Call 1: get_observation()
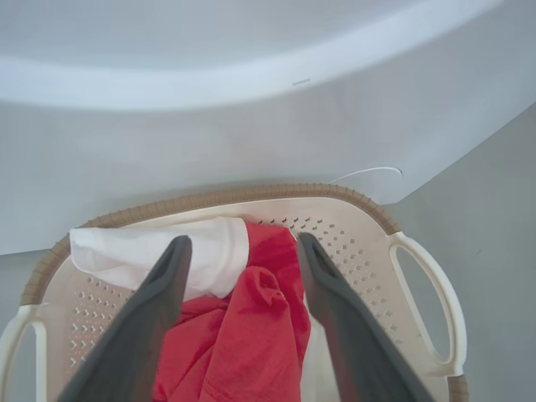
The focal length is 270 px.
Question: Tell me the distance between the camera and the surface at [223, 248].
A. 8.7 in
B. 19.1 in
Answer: A

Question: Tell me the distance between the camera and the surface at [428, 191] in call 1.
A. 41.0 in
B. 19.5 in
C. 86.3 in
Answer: B

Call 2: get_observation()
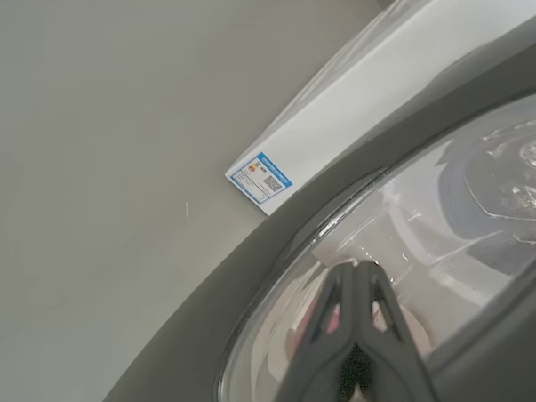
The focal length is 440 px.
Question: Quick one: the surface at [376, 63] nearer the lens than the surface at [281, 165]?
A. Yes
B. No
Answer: A

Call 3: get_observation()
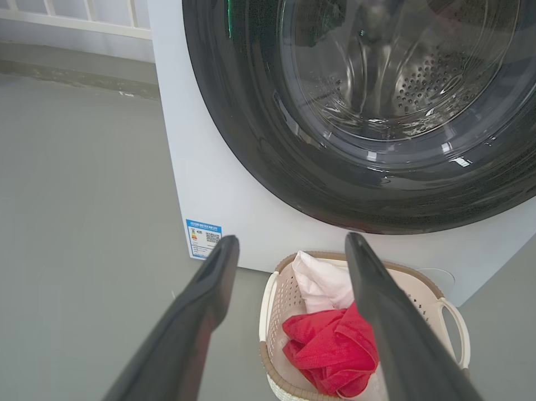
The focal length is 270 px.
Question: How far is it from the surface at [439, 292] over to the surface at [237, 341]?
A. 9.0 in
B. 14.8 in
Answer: B

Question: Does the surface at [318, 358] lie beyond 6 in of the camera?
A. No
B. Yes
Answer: B

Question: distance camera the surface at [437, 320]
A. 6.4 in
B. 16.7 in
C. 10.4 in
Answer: B

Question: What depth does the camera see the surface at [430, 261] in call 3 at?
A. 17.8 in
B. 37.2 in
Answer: A

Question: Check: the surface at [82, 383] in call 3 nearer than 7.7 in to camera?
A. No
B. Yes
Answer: A

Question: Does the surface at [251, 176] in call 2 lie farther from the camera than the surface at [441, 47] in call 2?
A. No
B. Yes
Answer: B

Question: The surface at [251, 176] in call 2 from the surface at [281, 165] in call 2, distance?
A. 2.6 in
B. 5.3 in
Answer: A

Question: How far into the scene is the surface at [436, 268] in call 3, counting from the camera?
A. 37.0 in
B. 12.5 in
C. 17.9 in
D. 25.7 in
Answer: C

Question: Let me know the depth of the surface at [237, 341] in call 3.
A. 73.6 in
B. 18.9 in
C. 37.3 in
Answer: B

